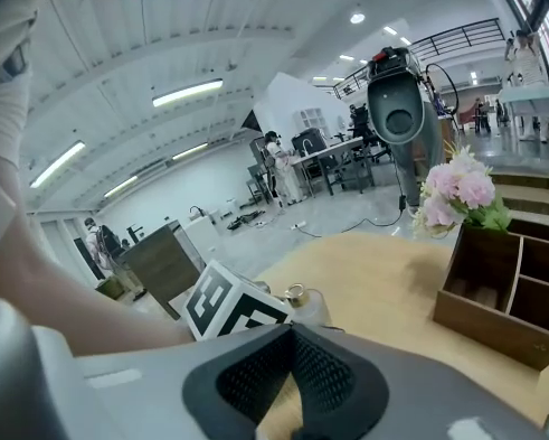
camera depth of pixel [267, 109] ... 3.65 m
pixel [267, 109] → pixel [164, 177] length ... 3.44 m
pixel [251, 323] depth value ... 0.13 m
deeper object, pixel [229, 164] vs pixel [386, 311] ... Pixel [229, 164]
